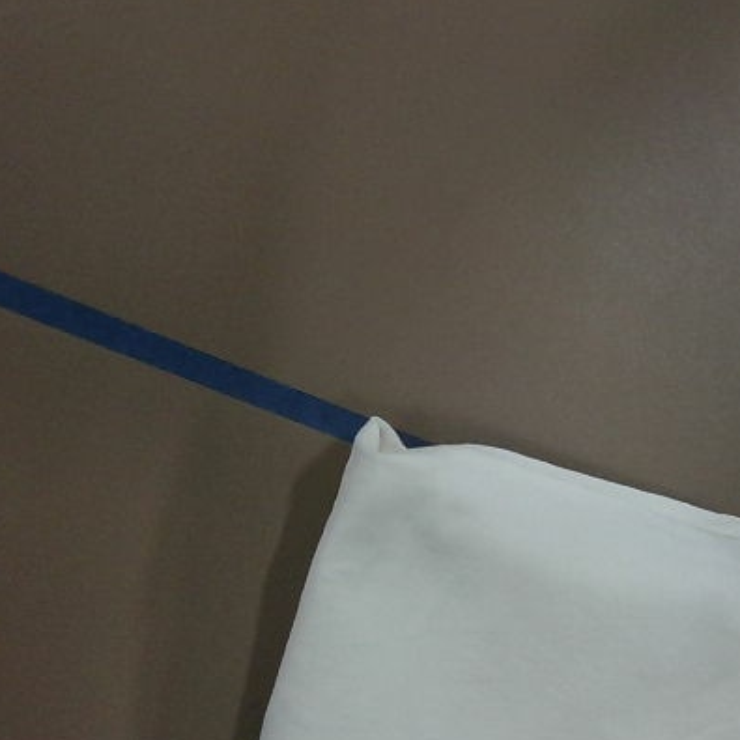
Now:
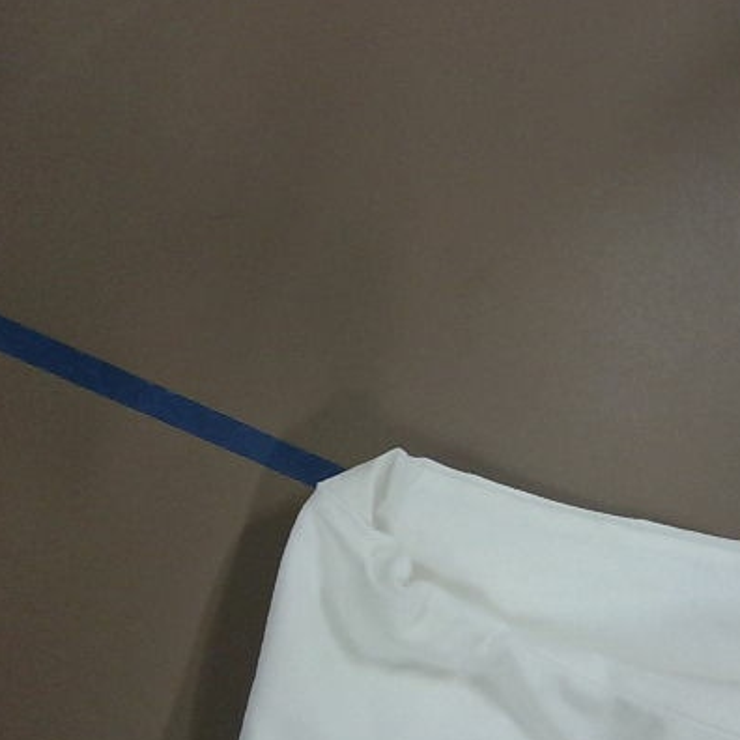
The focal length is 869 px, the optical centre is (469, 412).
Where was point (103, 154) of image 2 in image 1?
[66, 89]
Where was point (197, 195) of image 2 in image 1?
[164, 128]
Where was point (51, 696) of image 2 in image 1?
[43, 638]
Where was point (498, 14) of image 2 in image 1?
out of view
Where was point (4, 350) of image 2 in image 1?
out of view
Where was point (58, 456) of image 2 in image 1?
[37, 398]
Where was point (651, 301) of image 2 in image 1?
[634, 224]
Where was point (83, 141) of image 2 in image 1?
[44, 76]
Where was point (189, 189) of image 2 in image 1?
[156, 123]
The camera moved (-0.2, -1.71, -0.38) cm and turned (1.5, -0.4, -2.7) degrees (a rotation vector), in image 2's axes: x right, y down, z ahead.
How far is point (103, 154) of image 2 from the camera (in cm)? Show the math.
Same point in image 1: (66, 89)
Lens distortion: small
Without the rotation = (66, 89) rotated by (-1.5, 0.4, 2.7) degrees = (92, 97)
Parallax in y = 97 - 154 = -57 px
Pixels from centre = 97 - 412 = -315 px
Depth = (focal length × move down - pixels from centre × move ahead) / parallax = (869 × (-1.71) - (-315) × (-0.38)) / (-57) = (-1485.99 - 119.7) / (-57) = -1605.69 / (-57) = 28.2 cm
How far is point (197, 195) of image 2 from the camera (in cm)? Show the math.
Same point in image 1: (164, 128)
Lens distortion: small
Without the rotation = (164, 128) rotated by (-1.5, 0.4, 2.7) degrees = (186, 140)
Parallax in y = 140 - 195 = -55 px
Pixels from centre = 140 - 412 = -272 px
Depth = (focal length × move down - pixels from centre × move ahead) / parallax = (869 × (-1.71) - (-272) × (-0.38)) / (-55) = (-1485.99 - 103.36) / (-55) = -1589.35 / (-55) = 28.9 cm
